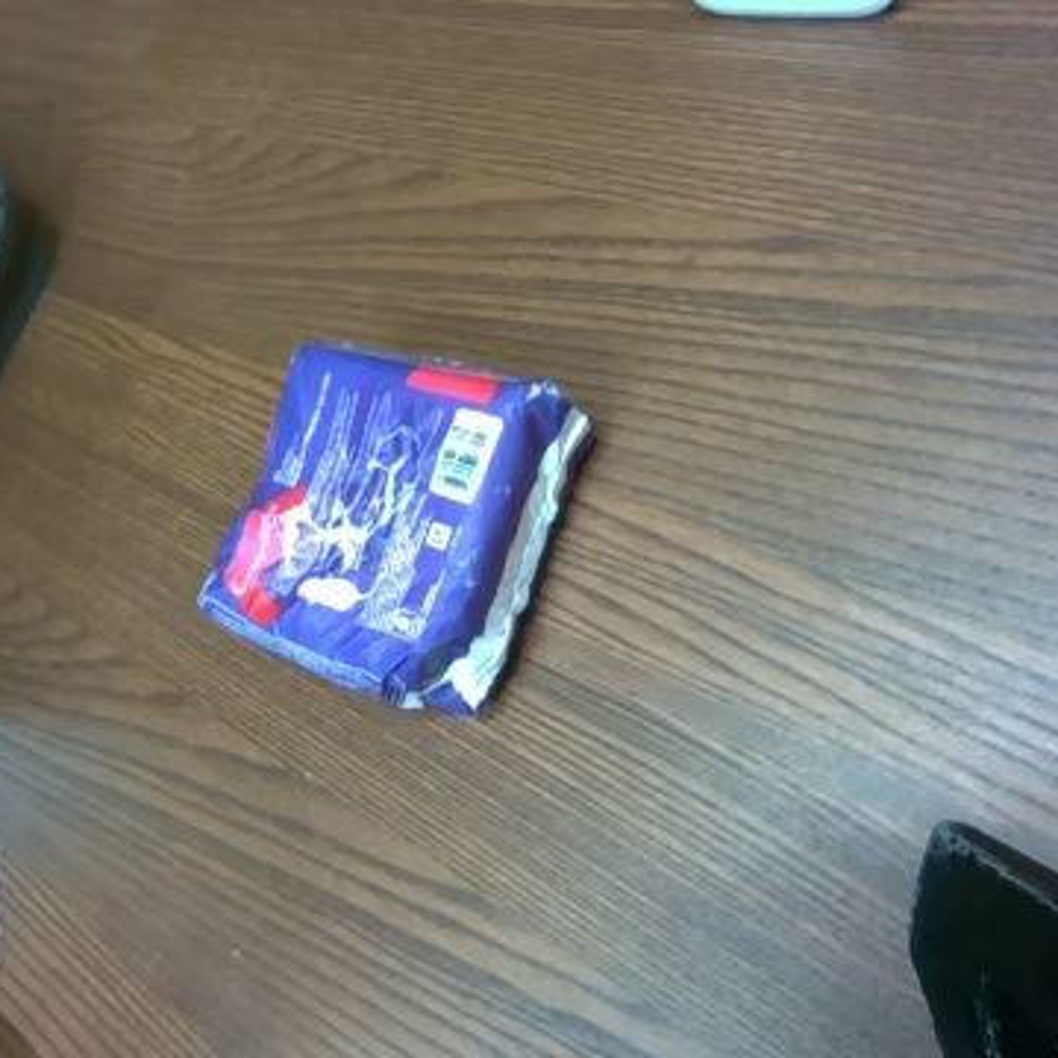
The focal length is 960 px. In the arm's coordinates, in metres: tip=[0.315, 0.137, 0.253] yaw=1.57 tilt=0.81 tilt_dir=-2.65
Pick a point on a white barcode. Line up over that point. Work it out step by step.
White barcode: pixel (471, 436)
Going straight down, the gripper lands at: (797, 812)
Error right in the image ≈ -0.094 m
Error up in the image ≈ 0.132 m
Image right, in the arm's axes = (cos(yaw), sin(yaw)) = (cos(1.57), sin(1.57)) = (0.001, 1.000)
Image up, in the arm's axes = (-sin(yaw), cos(yaw)) = (-1.000, 0.001)
Move = error right × image right + error up × image up = -0.094 × (0.001, 1.000) + 0.132 × (-1.000, 0.001) = (-0.132, -0.094) m
Target = tip + move = (0.315, 0.137) + (-0.132, -0.094) = (0.183, 0.043) m
Length of the move = √((-0.132)² + (-0.094)²) = 0.162 m
Lined up to begin with (within 0.02 m)? 0.162 ≥ 0.02, so no
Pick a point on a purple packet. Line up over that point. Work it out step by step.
Purple packet: pixel (386, 542)
Going straight down, the gripper lands at: (797, 812)
Error right in the image ≈ -0.130 m
Error up in the image ≈ 0.097 m
Image right, in the arm's axes = (cos(yaw), sin(yaw)) = (cos(1.57), sin(1.57)) = (0.001, 1.000)
Image up, in the arm's axes = (-sin(yaw), cos(yaw)) = (-1.000, 0.001)
Move = error right × image right + error up × image up = -0.130 × (0.001, 1.000) + 0.097 × (-1.000, 0.001) = (-0.097, -0.130) m
Target = tip + move = (0.315, 0.137) + (-0.097, -0.130) = (0.218, 0.007) m
Length of the move = √((-0.097)² + (-0.130)²) = 0.162 m
Lined up to begin with (within 0.02 m)? 0.162 ≥ 0.02, so no
